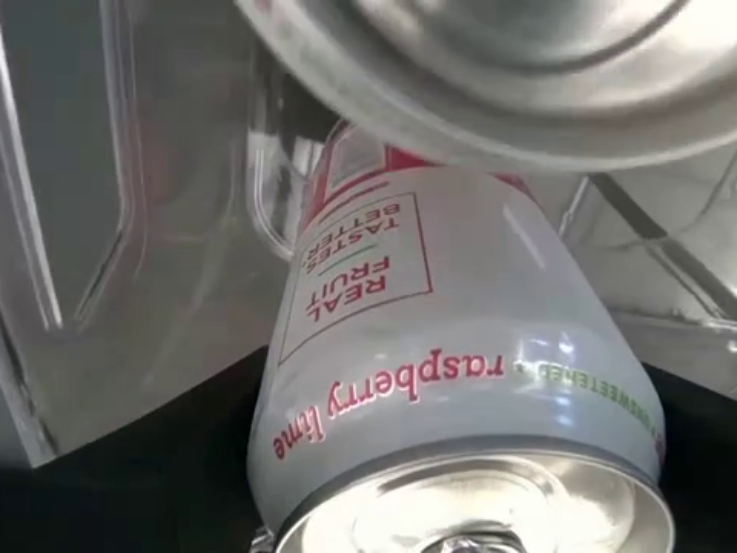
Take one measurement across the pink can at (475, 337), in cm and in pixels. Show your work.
Actual size ≈ 5.6 cm
Edges: (274, 337), (622, 337)
Apparent size = 622 − 274 = 348 px
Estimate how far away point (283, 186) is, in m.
0.17
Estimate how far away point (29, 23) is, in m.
0.14
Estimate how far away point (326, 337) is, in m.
0.07
